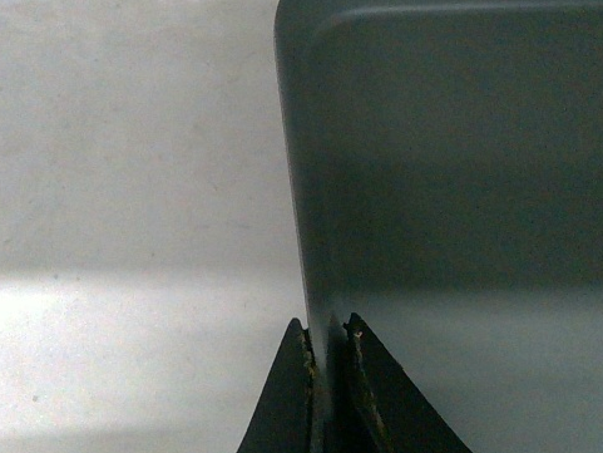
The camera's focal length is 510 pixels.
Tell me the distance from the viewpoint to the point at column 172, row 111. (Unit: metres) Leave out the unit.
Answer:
0.243
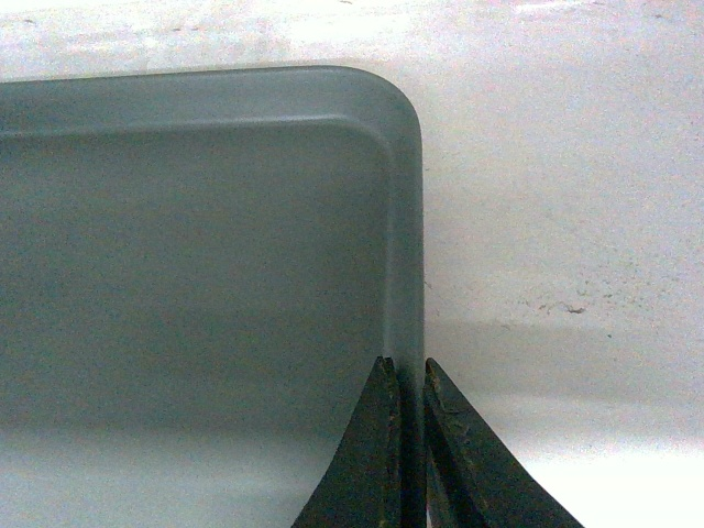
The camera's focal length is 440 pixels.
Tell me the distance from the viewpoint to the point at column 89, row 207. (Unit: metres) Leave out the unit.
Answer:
0.148
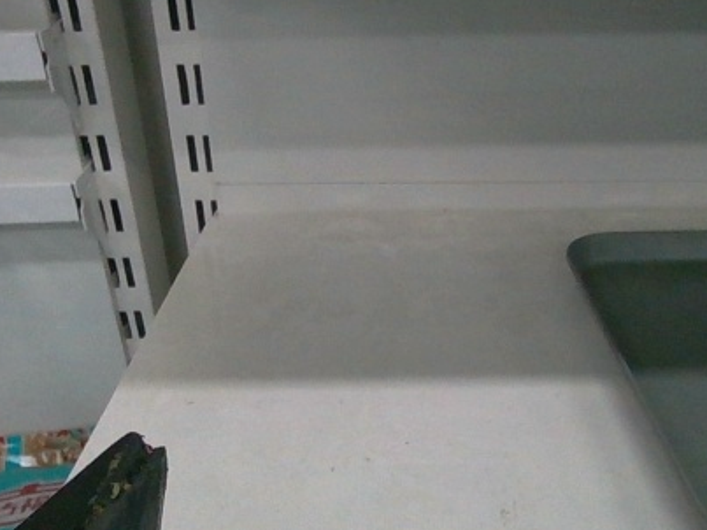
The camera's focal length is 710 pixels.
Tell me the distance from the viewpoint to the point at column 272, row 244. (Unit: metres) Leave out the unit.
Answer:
0.489
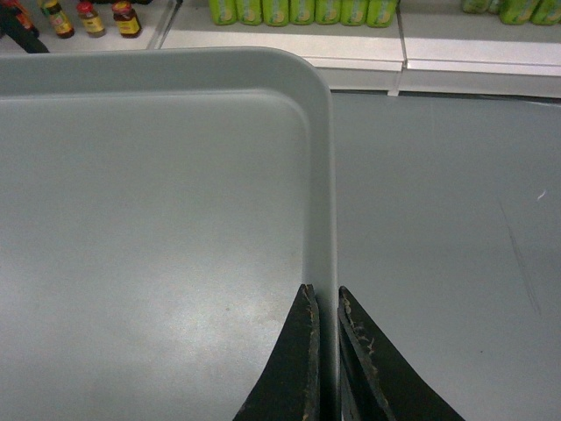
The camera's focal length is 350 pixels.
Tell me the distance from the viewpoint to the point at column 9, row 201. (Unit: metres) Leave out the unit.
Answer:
0.126
